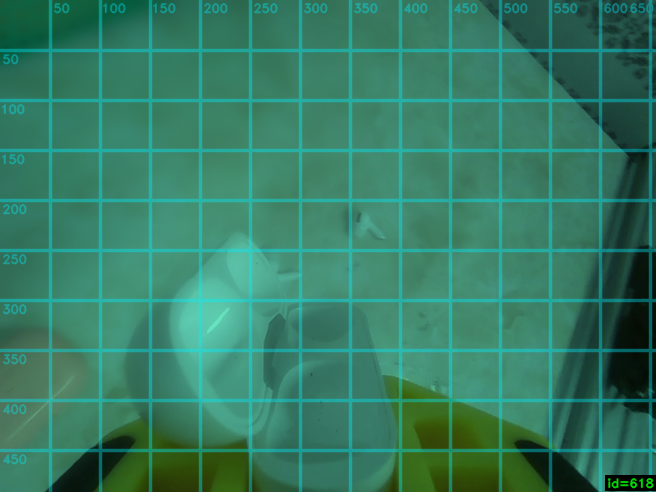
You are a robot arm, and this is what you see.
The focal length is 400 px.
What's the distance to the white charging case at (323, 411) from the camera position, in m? 0.065 metres
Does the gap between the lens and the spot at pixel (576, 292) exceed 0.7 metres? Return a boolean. false
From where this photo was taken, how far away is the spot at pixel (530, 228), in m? 0.414 metres
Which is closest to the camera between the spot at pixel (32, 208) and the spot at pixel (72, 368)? the spot at pixel (72, 368)
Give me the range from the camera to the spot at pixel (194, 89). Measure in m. 0.308 metres
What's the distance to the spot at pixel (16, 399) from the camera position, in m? 0.190 metres
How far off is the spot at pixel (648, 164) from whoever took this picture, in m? 0.571 metres
